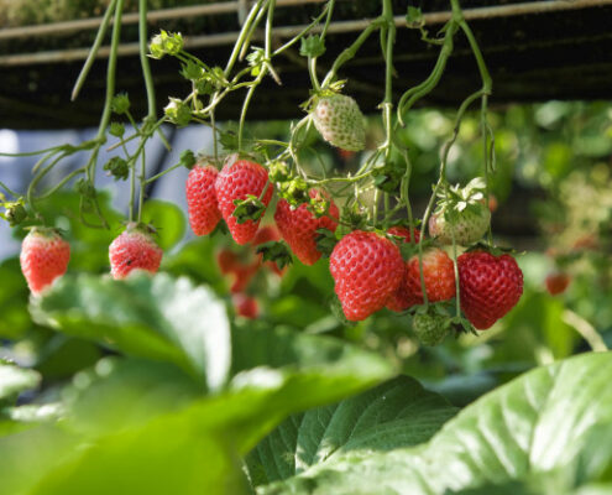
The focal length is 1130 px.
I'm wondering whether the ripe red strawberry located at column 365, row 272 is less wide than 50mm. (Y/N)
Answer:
Y
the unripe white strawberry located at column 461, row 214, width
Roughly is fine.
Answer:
26mm
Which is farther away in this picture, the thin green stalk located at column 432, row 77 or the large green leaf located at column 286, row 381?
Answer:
The thin green stalk
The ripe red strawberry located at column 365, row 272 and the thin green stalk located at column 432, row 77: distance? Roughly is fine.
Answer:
96mm
